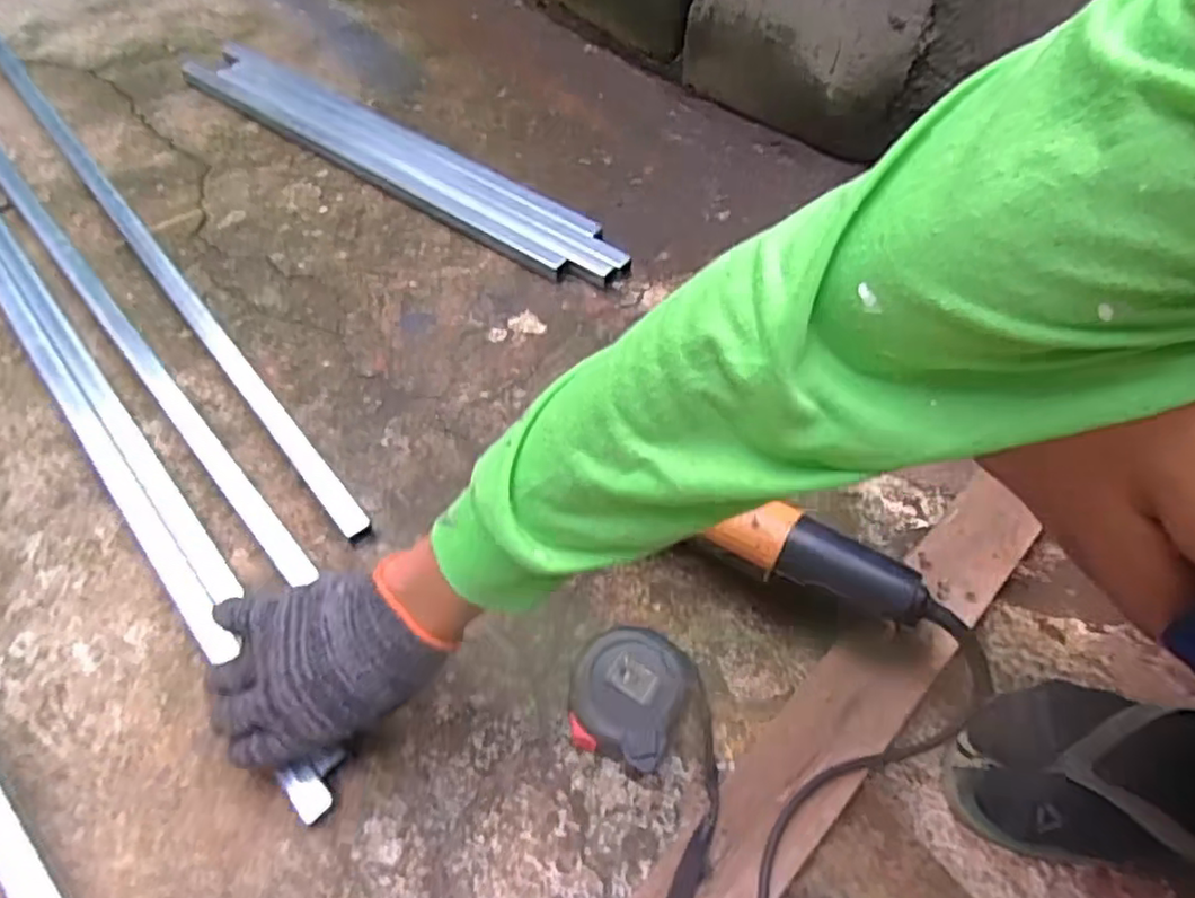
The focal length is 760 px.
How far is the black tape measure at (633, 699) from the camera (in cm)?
50.2
